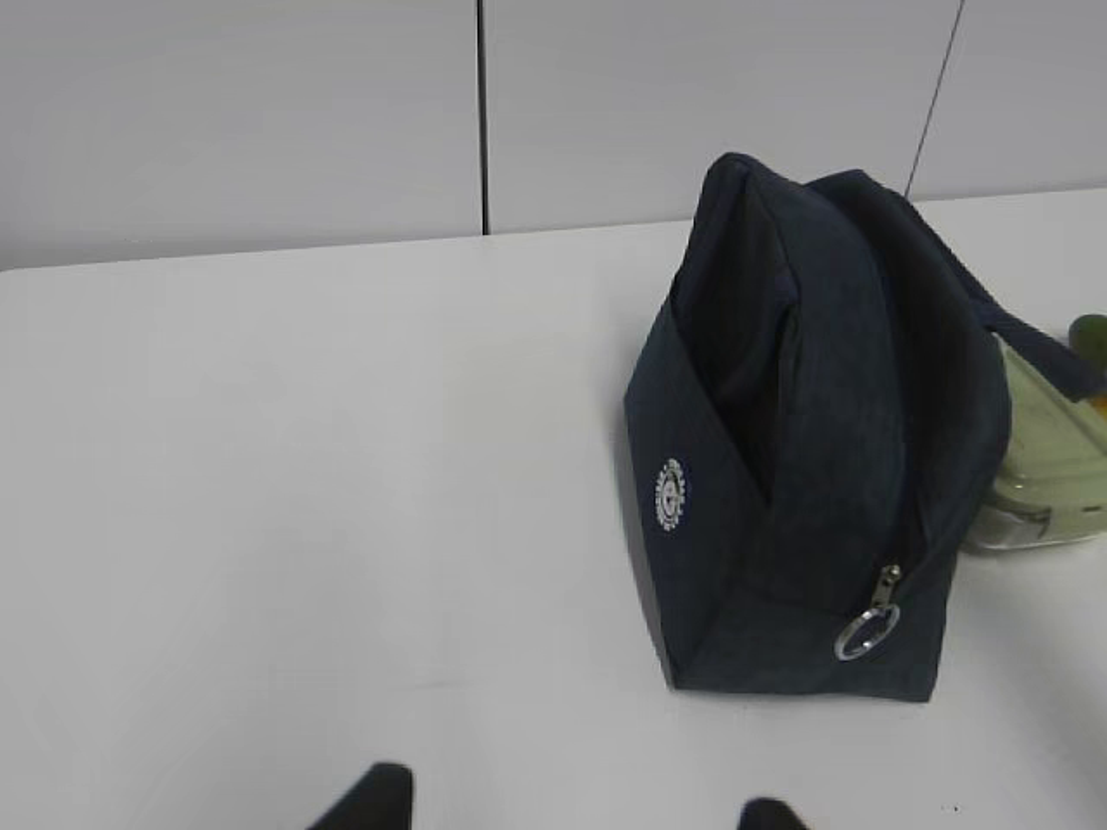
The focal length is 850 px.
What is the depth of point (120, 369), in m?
0.552
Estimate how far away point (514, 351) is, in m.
0.572
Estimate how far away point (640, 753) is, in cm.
37.6
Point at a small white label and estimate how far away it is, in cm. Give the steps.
Location: (670, 493)
Edge pixels: (671, 459), (671, 529)
Size in the image = 529 - 459 = 70 px
Actual size ≈ 3.3 cm
Distance from the camera = focal length * actual size / size in the image = 850 * 3.3 / 70 = 40.1 cm
